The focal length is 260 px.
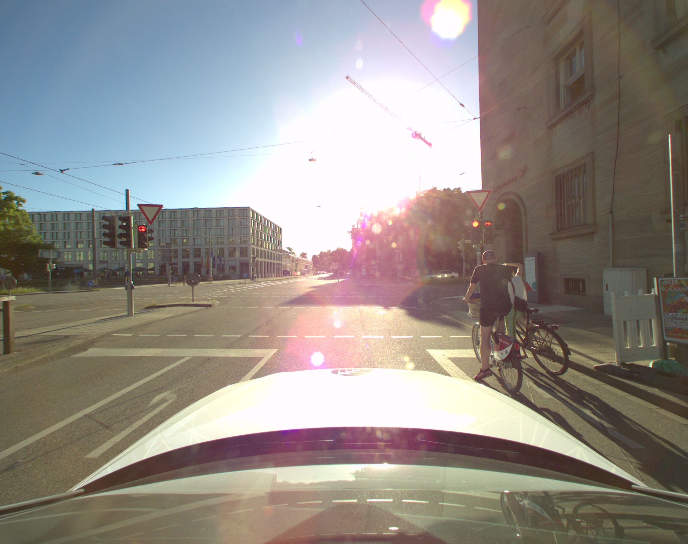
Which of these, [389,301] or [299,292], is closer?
[389,301]

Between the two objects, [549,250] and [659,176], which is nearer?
[659,176]

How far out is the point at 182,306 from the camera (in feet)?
38.0

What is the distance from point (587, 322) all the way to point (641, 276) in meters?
1.77

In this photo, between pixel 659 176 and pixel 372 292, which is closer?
pixel 659 176

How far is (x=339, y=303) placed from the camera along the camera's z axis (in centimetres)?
1291

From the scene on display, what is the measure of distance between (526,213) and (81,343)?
48.9 feet

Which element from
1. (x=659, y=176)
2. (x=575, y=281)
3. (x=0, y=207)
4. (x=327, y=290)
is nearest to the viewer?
(x=659, y=176)

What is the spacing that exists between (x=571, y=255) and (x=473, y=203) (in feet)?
12.7

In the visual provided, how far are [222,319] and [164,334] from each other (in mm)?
1986

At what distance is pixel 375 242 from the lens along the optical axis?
44.5 metres

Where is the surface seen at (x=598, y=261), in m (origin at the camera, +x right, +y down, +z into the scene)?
(7.53, -0.28, 7.77)

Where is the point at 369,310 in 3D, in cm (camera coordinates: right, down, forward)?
(84, 160, 1036)

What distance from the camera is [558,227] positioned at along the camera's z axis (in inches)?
363

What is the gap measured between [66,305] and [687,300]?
22.4 metres

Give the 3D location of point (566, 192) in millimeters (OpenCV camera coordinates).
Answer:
(7442, -2610, 8785)

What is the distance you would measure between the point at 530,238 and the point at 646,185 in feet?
14.2

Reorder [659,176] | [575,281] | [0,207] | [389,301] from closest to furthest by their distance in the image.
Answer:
[659,176], [575,281], [389,301], [0,207]

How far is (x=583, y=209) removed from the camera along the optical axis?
815 centimetres

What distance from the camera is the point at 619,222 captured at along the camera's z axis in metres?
7.13

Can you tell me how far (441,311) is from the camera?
1016cm

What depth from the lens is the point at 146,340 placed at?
603 cm

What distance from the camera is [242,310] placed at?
416 inches
